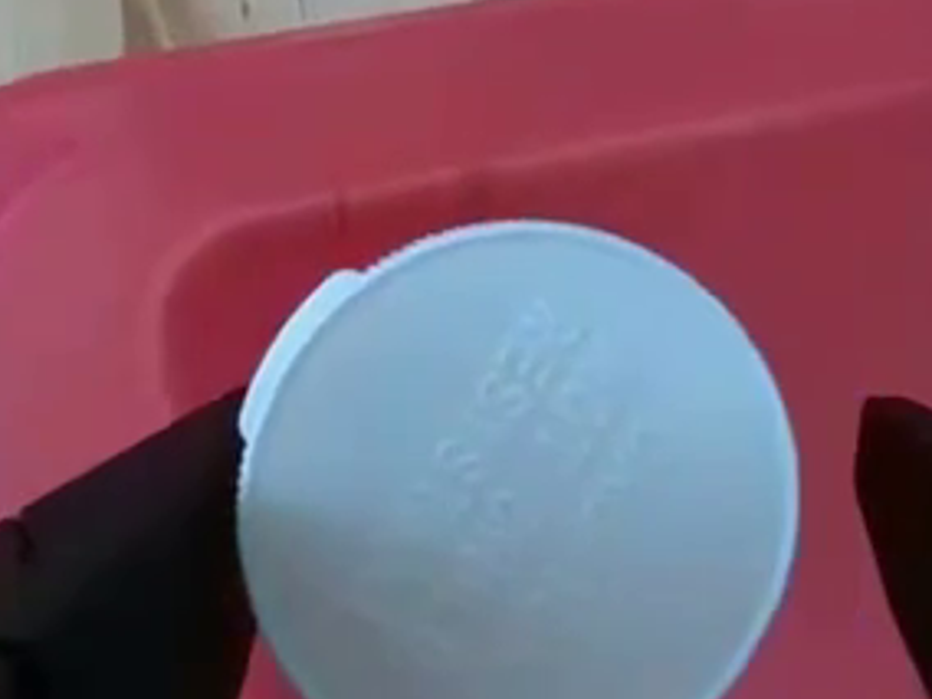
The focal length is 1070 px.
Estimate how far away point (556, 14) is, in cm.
15.3
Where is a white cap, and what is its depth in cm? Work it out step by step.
Location: (257, 438)
Edge pixels: (237, 507), (799, 507)
Apparent span = 799 - 237 = 562 px
Actual span: about 4.5 cm
Depth = focal length * actual span / apparent span = 1070 * 4.5 / 562 = 8.6 cm
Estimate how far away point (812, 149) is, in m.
0.157
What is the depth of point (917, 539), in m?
0.095
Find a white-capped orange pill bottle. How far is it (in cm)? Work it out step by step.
Location: (520, 500)
Edge pixels: (237, 507), (799, 507)
Apparent span = 799 - 237 = 562 px
Actual span: about 4.5 cm
Depth = focal length * actual span / apparent span = 1070 * 4.5 / 562 = 8.6 cm
